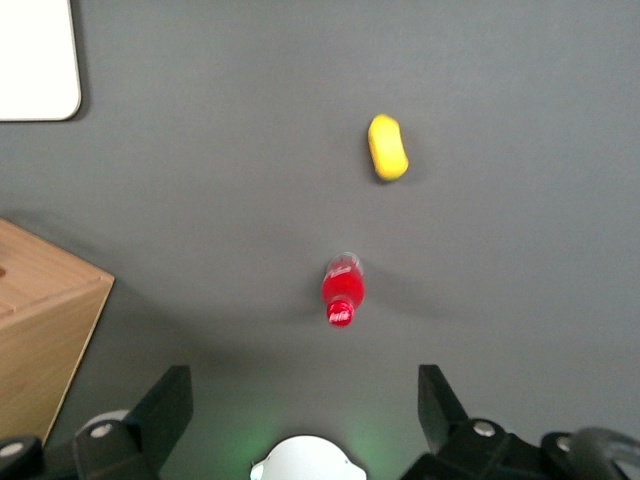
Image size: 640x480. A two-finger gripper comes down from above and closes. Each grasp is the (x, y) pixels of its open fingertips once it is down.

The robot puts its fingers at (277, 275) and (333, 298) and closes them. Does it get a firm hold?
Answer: No

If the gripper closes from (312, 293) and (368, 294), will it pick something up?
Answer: Yes

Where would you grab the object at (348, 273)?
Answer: [[313, 299], [367, 301]]

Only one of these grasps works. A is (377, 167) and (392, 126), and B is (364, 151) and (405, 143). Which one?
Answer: B

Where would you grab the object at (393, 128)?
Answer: [[363, 154], [406, 142]]

